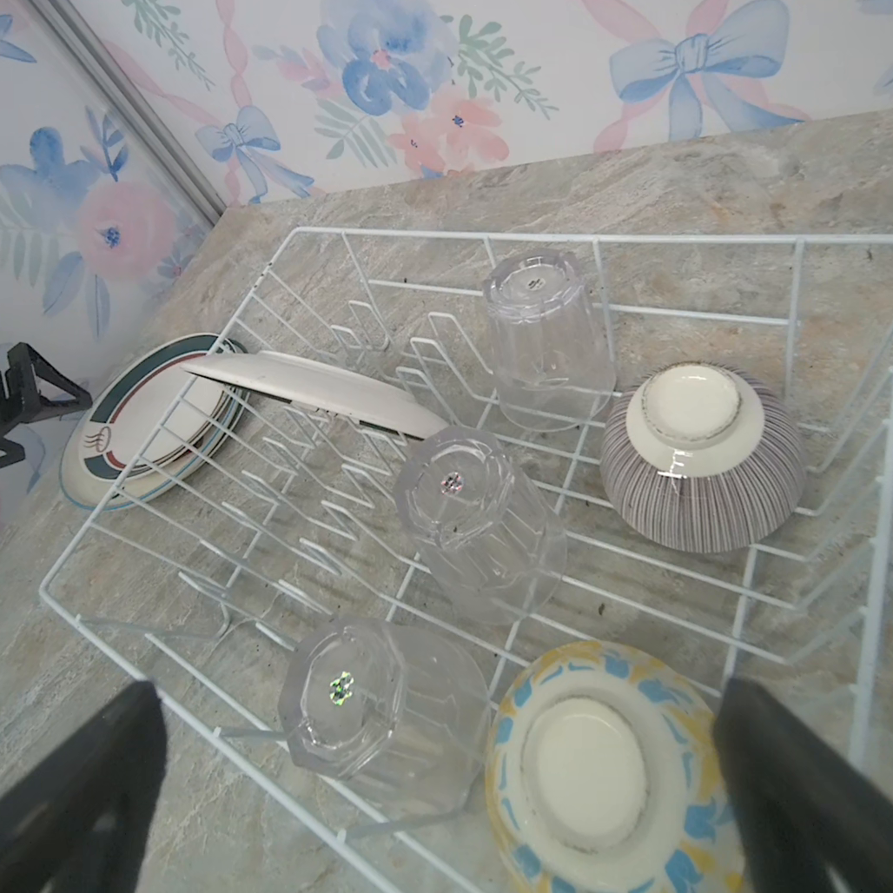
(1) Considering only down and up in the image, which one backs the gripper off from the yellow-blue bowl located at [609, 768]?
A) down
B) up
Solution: B) up
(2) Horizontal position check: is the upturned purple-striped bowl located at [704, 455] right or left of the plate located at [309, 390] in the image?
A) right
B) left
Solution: A) right
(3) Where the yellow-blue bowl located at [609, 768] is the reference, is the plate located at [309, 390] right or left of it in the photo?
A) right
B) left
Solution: B) left
